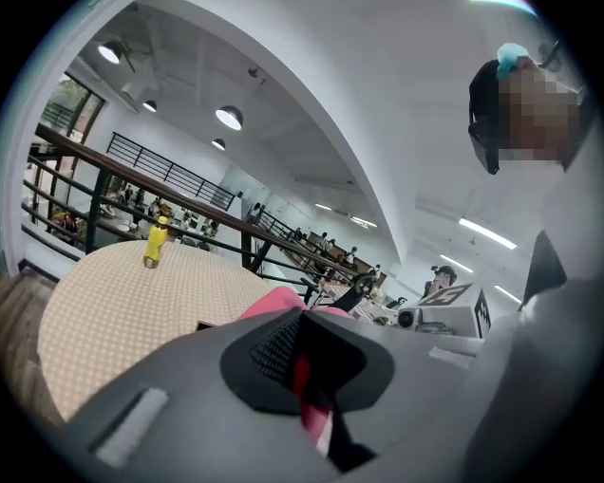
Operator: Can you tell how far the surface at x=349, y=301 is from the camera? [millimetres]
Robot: 1055 millimetres
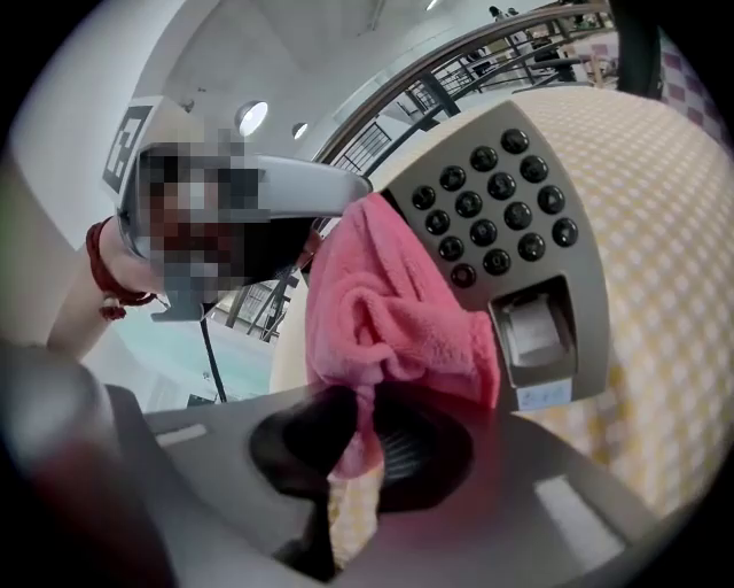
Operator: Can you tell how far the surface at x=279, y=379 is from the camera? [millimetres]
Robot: 453 millimetres
